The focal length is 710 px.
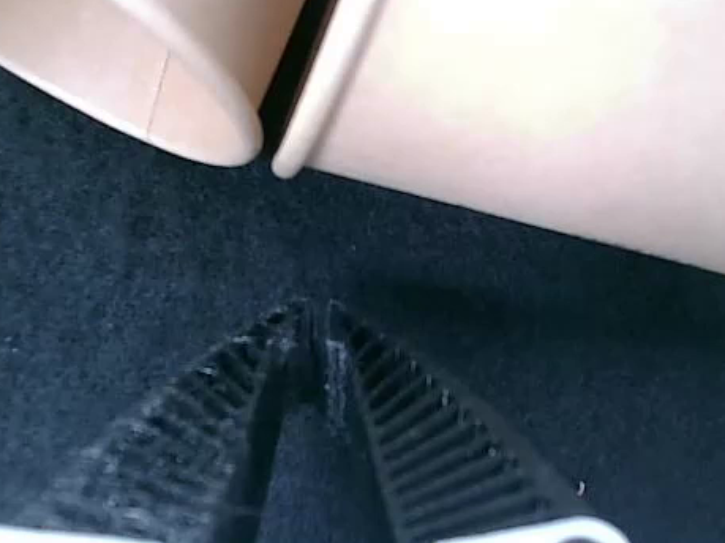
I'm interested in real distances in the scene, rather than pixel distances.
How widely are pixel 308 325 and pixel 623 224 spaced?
5.9cm

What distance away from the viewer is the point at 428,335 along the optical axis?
146 mm

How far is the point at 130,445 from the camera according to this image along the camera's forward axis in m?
0.099

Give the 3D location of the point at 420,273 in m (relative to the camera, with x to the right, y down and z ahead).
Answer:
(0.012, 0.000, 0.146)

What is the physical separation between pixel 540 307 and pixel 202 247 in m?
0.070

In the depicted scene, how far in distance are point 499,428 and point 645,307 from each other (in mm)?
62

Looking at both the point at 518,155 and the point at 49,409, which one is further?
the point at 49,409

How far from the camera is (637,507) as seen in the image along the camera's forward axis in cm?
14.7

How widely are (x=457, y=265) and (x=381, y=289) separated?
0.016 m

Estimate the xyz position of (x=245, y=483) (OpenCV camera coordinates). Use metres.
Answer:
(-0.016, 0.029, 0.100)

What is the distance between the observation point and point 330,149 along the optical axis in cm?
9.8

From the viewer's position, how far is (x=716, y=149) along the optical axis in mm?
95

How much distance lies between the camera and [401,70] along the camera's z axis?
0.279 ft

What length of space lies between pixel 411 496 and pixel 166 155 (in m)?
0.086

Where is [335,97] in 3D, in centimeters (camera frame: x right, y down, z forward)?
(-0.3, -2.1, 8.6)

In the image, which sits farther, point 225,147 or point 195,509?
point 225,147

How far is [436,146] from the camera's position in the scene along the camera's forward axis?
0.316 ft

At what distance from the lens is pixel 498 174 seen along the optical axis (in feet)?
0.331

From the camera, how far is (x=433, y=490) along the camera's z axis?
93mm

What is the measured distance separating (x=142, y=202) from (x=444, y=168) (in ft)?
0.232
